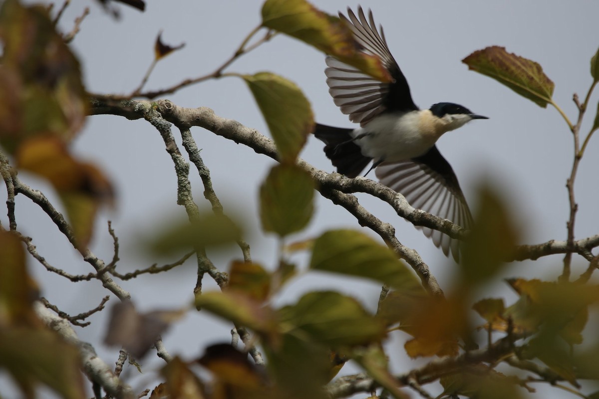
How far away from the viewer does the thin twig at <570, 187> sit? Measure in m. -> Roughly 0.686 m.
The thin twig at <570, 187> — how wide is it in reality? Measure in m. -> It's about 0.004 m across.
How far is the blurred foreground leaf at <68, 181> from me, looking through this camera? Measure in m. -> 0.559 m from the camera.
